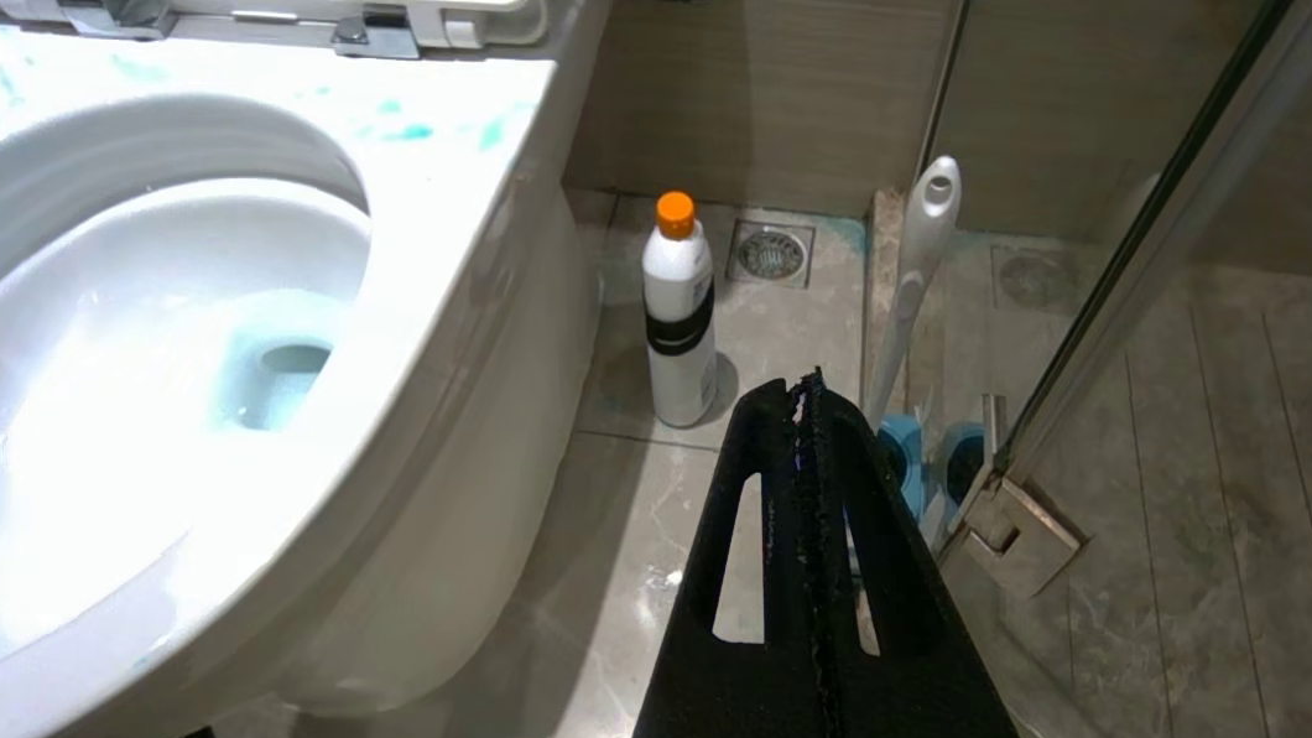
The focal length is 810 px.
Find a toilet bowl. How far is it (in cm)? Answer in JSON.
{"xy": [259, 299], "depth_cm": 60.7}
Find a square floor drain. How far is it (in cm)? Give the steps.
Pixel: (770, 249)
Opposite edges: (732, 249), (809, 258)
Size in the image = sqrt((809 - 732)^2 + (258 - 249)^2) = 78 px
True size: about 9.8 cm
Distance = focal length * true size / size in the image = 810 * 9.8 / 78 = 101.8 cm
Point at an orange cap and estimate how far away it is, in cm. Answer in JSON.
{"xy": [677, 208], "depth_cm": 66.1}
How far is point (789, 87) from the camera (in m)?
0.89
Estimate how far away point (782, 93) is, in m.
0.90
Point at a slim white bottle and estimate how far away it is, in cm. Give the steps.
Pixel: (677, 258)
Opposite edges: (645, 310), (712, 308)
Size in the image = sqrt((712 - 645)^2 + (310 - 308)^2) = 67 px
True size: about 6.1 cm
Distance = focal length * true size / size in the image = 810 * 6.1 / 67 = 73.7 cm
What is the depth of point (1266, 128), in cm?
24.1
